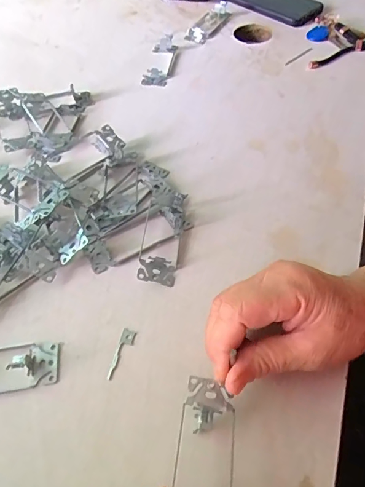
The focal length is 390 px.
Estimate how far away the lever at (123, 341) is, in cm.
31.4
